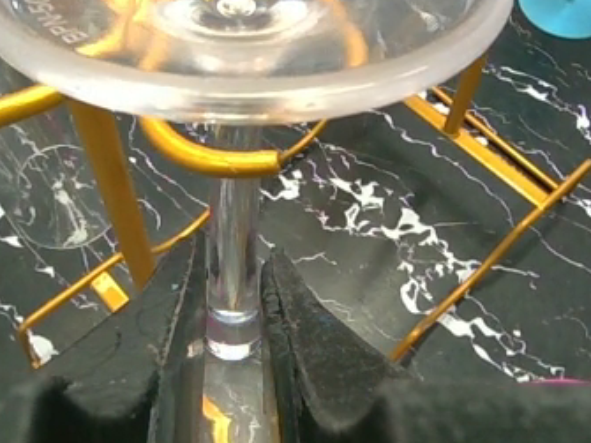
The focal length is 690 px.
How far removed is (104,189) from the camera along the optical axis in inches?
7.84

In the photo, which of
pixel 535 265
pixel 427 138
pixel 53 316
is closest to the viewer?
pixel 53 316

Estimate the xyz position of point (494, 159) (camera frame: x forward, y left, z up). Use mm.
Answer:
(496, -139, 44)

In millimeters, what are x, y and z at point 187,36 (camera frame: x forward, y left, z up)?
(84, 13, 23)

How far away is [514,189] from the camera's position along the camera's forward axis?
19.24 inches

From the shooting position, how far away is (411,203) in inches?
18.81

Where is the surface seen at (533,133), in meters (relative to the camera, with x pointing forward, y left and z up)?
(0.512, -0.172, 0.065)

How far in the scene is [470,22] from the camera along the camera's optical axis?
8.0 cm

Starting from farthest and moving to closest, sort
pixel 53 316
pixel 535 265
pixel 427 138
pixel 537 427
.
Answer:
pixel 427 138 → pixel 535 265 → pixel 53 316 → pixel 537 427

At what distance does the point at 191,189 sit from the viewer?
0.470 meters

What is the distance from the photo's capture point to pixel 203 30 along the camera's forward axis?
0.282ft

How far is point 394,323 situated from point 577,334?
0.113 meters

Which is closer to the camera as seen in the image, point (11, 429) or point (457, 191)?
point (11, 429)

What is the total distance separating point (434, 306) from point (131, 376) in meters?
0.382

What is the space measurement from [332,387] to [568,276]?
16.56 inches

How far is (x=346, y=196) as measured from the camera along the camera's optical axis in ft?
1.565

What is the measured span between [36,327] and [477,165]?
0.315 m

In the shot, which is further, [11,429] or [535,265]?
[535,265]

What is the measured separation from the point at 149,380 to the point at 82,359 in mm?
13

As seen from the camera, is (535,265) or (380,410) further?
(535,265)

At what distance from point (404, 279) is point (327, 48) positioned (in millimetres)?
378

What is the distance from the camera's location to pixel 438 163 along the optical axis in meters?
0.495

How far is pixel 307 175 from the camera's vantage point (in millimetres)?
482
